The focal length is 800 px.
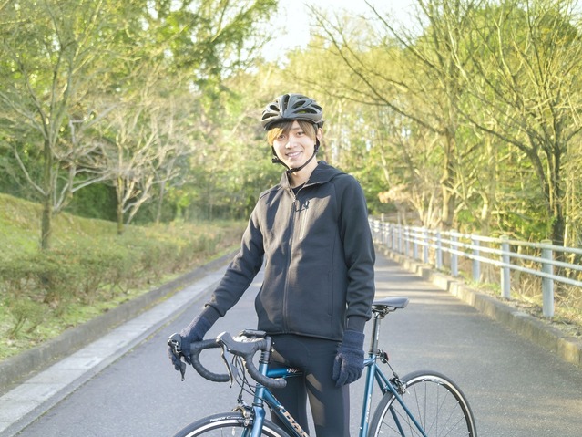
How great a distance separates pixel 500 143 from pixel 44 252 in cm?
1314

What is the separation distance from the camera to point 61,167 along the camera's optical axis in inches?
1055

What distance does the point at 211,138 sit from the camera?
34627 millimetres

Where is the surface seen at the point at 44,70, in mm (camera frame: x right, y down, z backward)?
(-4003, -2393, -12901)

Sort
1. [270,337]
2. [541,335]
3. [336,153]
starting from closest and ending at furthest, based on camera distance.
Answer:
[270,337], [541,335], [336,153]

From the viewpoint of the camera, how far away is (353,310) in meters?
2.98

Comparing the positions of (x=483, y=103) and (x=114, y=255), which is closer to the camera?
(x=114, y=255)

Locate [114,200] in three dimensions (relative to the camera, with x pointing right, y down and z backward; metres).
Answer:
(-7.41, -0.76, -33.35)

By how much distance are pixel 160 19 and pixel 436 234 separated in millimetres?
9018

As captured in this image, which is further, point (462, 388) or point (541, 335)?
point (541, 335)

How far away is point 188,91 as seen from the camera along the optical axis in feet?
78.4

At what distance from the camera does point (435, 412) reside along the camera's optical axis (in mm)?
3839

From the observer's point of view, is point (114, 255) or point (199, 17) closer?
point (114, 255)

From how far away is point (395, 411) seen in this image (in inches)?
142

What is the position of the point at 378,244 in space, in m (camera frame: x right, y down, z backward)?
(4.35, 1.31, -39.56)

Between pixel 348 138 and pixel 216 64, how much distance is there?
24075 mm

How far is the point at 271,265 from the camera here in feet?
10.3

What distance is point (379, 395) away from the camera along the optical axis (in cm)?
663

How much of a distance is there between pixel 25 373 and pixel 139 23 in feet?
30.4

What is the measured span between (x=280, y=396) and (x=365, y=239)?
0.73 meters

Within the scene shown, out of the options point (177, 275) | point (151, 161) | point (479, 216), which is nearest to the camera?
point (177, 275)

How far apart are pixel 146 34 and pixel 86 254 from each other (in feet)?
16.2

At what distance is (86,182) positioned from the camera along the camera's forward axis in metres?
17.8
